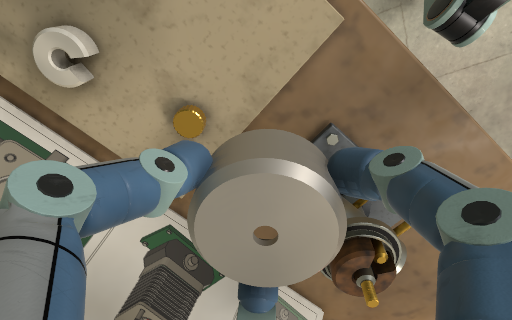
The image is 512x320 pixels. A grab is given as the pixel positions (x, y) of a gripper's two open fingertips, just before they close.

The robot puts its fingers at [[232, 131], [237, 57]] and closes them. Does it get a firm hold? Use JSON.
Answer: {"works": false, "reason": "misses"}

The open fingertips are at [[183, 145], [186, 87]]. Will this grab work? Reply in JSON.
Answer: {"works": true}

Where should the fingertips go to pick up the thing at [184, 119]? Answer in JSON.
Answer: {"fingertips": [[167, 103], [215, 133]]}

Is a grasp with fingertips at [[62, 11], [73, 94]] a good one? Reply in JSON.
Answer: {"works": true}

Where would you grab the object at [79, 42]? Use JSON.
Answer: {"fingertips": [[46, 12], [90, 95]]}

